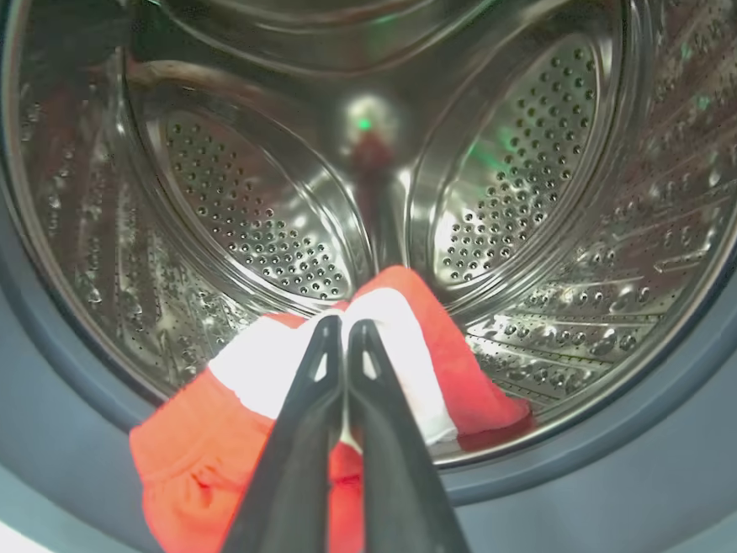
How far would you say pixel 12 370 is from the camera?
156 millimetres

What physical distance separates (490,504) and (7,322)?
23.2 cm

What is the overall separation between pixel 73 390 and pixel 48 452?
0.109 ft

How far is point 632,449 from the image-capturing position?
18.0cm

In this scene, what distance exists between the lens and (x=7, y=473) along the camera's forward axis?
140 millimetres

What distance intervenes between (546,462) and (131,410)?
204 millimetres

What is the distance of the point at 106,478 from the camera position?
0.567ft

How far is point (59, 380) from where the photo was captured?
0.178 metres

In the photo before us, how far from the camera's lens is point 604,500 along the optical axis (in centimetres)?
17.8

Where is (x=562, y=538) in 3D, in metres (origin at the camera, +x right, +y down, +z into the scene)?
(0.081, 0.110, 0.181)

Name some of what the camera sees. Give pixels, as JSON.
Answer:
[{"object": "steel drum", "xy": [243, 210]}, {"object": "striped garment", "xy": [251, 370]}]

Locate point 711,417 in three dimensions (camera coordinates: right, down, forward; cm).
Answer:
(12.4, 5.1, 15.6)

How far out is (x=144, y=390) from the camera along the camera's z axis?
211 millimetres

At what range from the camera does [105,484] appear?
0.560 feet
